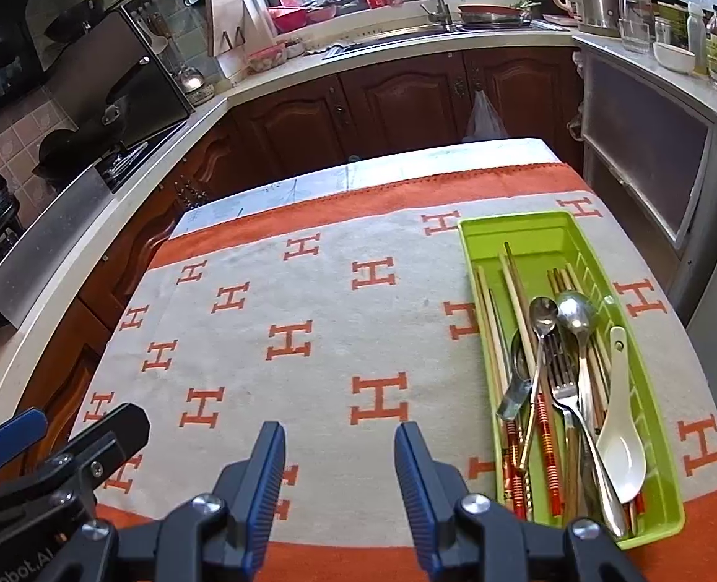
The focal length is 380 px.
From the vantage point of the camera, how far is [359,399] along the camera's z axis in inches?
11.68

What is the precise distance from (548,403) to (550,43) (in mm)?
1117

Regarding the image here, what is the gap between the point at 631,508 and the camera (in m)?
0.167

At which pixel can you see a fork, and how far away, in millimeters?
[564,391], 244 millimeters

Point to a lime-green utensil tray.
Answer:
(666, 465)

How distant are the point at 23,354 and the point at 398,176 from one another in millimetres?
597

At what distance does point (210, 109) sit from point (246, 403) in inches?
37.71

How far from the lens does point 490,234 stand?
35.5 centimetres

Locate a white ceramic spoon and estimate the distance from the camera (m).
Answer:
(623, 440), 0.196 m

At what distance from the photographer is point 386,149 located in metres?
1.149

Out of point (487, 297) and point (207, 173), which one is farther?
point (207, 173)

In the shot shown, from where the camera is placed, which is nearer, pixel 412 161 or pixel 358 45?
pixel 412 161

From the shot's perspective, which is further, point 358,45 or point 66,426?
point 358,45

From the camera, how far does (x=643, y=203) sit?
690 mm

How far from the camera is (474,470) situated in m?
0.231

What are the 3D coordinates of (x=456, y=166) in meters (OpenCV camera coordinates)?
(0.146, -0.188, 0.530)

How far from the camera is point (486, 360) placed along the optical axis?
0.239 meters

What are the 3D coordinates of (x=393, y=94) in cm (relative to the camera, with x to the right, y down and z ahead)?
(10.9, -59.1, 102.3)

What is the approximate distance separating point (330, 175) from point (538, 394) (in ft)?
1.587

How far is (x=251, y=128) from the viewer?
1108 millimetres
